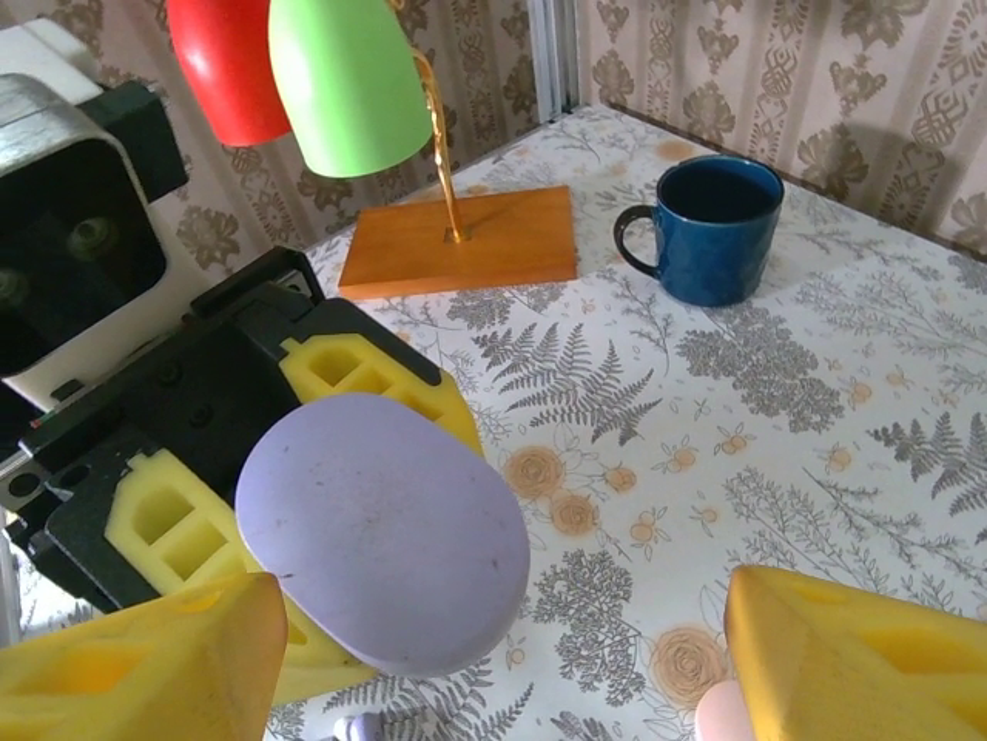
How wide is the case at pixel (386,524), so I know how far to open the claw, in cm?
roughly 3.9 cm

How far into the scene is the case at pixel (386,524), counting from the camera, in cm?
10.4 cm.

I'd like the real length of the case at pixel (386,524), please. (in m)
My estimate is 0.057 m.

